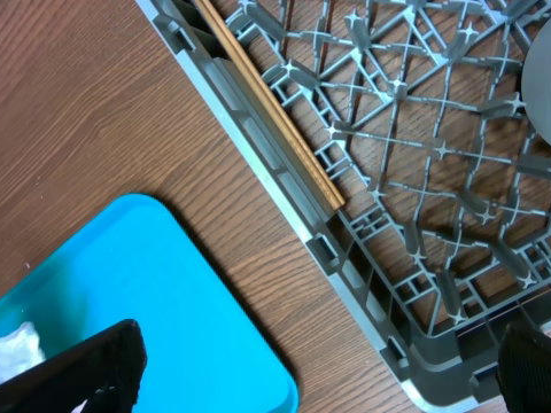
Question: Looking down the gripper's axis, how far ahead of the tips is the grey dish rack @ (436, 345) (inches)? Just the number.
Answer: 7.0

Question: L/R offset to the grey dish rack from the tips (inches)?
Answer: right by 4.0

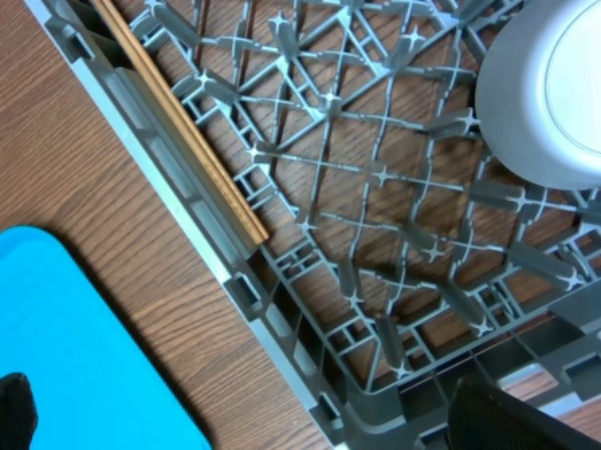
Question: Looking down the gripper's axis, how far ahead of the tips is the grey dish rack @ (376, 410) (inches)? Just the number.
Answer: 6.7

Question: L/R offset to the grey dish rack from the tips (inches)?
Answer: right by 3.9

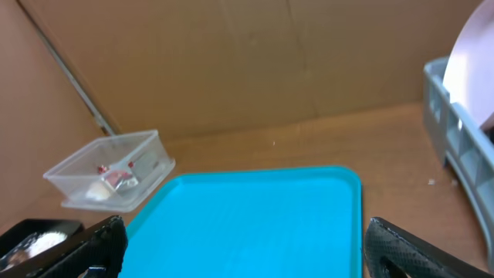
Question: Looking down the gripper's axis, how far ahead of the tips is the grey dish rack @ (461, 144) (inches)? Just the number.
Answer: 7.5

Question: L/R offset to the grey dish rack from the tips (inches)?
Answer: right by 9.9

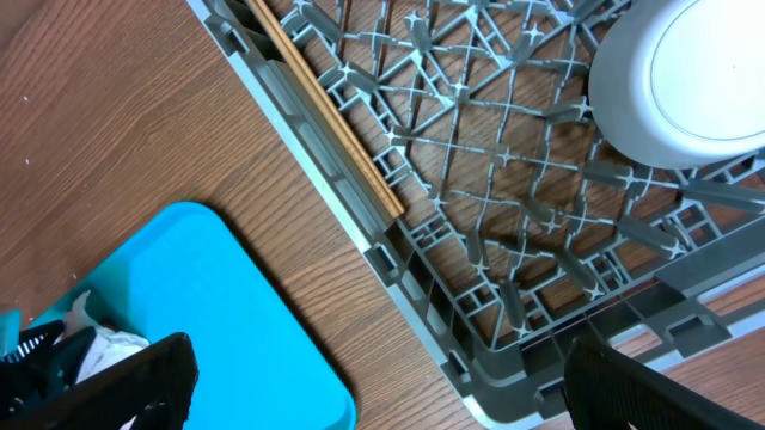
Question: Looking down the gripper's axis, how far ahead of the tips is the grey dish rack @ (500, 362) (inches)? Just the number.
Answer: 6.9

Question: L/R offset to the grey dish rack from the tips (inches)?
Answer: right by 4.0

